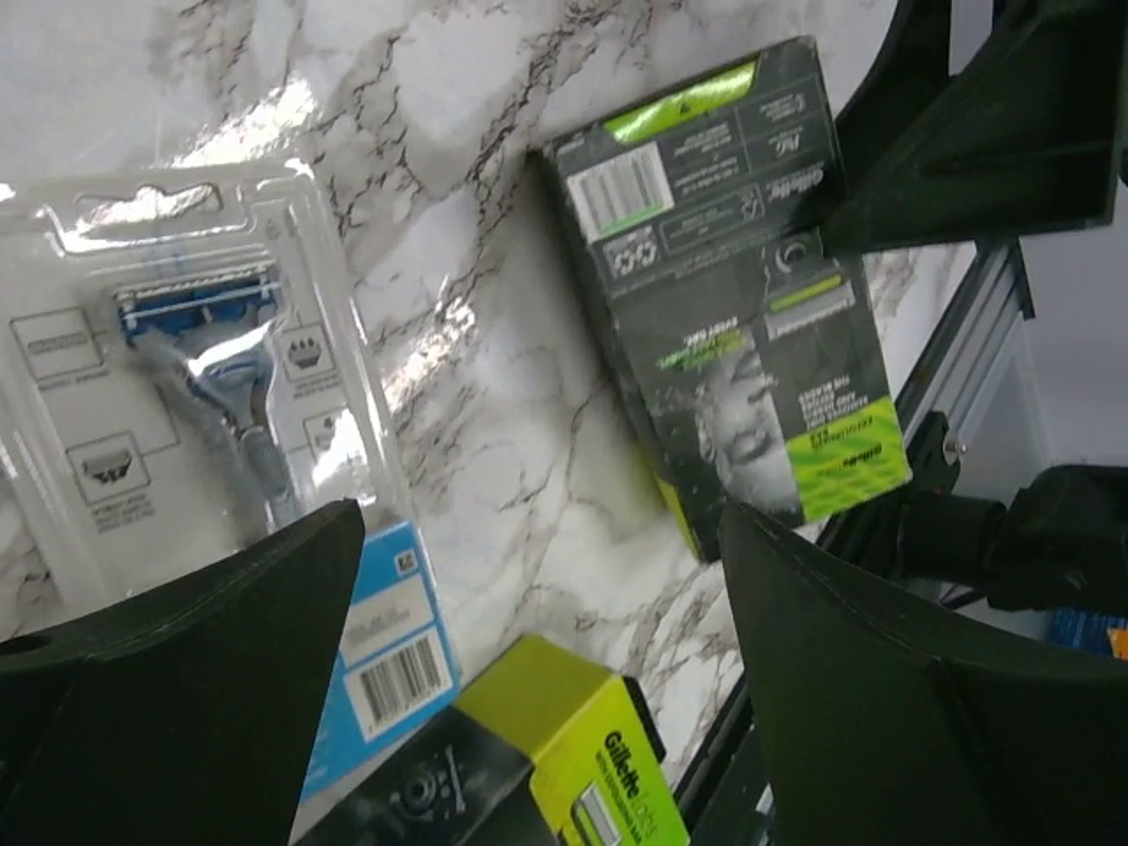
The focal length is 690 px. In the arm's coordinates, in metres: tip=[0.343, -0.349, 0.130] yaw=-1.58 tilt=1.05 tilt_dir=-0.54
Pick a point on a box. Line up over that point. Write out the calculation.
Box: pixel (541, 756)
Going straight down, the gripper lands at: (339, 481)
Error right in the image: about 0.047 m
Error up in the image: about -0.091 m
Image right, in the arm's axes = (cos(yaw), sin(yaw)) = (cos(-1.58), sin(-1.58)) = (-0.009, -1.000)
Image up, in the arm's axes = (-sin(yaw), cos(yaw)) = (1.000, -0.009)
Move = error right * image right + error up * image up = 0.047 * (-0.009, -1.000) + (-0.091) * (1.000, -0.009) = (-0.091, -0.046) m
New position = tip + move = (0.343, -0.349) + (-0.091, -0.046) = (0.252, -0.395) m
Distance to move = sqrt((-0.091)^2 + (-0.046)^2) = 0.102 m
Lined up to begin with (within 0.02 m)? 0.102 >= 0.02, so no
